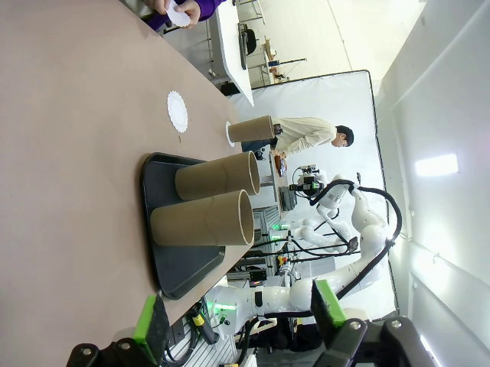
The black tray and the cup at (x=218, y=219): which of them is farther from the lens? Answer: the black tray
How long do you think the cup at (x=218, y=219) is? Answer: ~16.6 cm
How wide is the cup at (x=218, y=219), so I know how far to open the claw? Answer: ~7.2 cm
